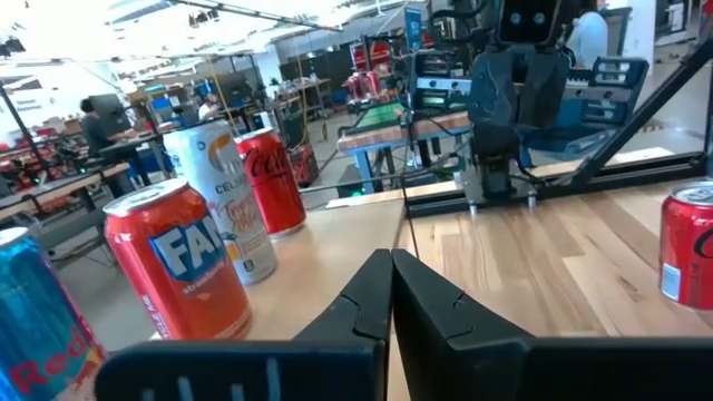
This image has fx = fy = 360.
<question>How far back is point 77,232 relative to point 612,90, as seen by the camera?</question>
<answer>How much farther point 77,232 is than point 612,90 from the camera: 278.3 cm.</answer>
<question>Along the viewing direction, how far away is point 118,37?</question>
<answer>In camera coordinates, point 118,37 has a depth of 489.7 cm.</answer>
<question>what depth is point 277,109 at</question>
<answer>Point 277,109 sits 517.4 cm from the camera.</answer>
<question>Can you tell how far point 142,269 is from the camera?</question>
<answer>The z-distance from the camera to point 142,269 is 22.5 cm.</answer>
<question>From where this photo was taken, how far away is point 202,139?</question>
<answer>Point 202,139 appears at a camera distance of 29.8 cm.</answer>
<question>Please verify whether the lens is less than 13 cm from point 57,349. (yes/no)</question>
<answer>No</answer>
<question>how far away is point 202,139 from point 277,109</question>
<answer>distance from point 277,109 to point 202,139 is roughly 515.2 cm</answer>
